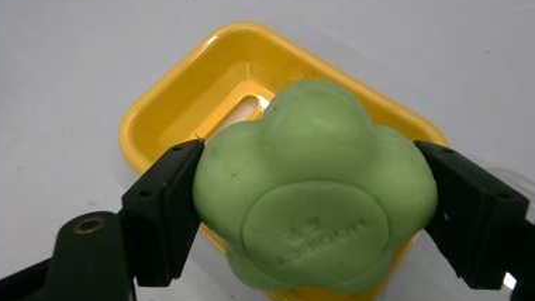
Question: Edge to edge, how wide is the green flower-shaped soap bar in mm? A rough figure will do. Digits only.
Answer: 52

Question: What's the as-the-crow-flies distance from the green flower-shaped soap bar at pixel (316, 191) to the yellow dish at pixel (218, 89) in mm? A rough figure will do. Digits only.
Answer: 117

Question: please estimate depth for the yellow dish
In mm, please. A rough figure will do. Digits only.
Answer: 167

